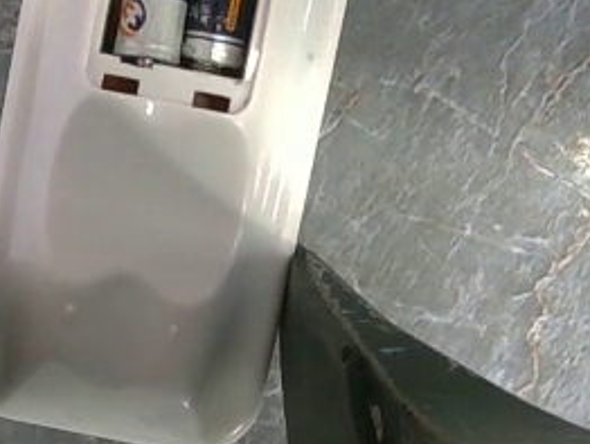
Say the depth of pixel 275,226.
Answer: About 137 millimeters.
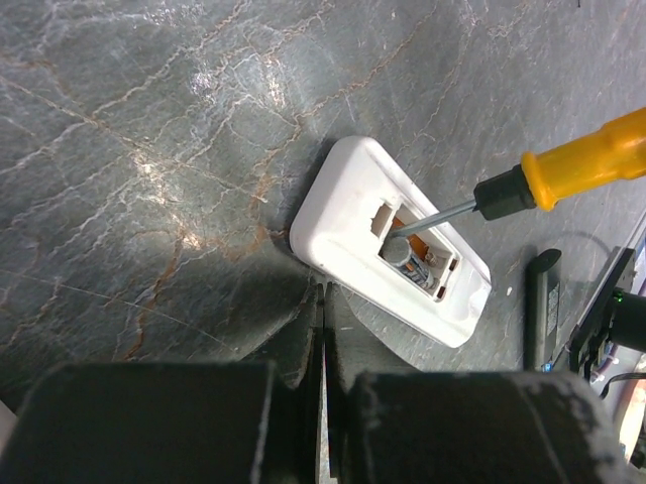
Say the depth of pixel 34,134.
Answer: About 87 millimeters.
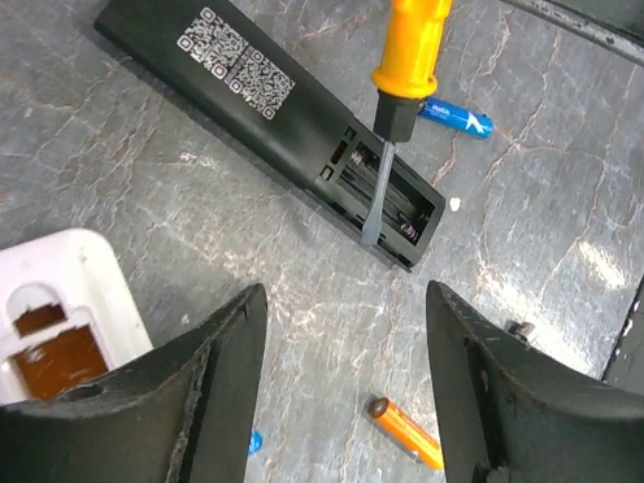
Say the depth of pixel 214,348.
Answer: About 99 millimeters.
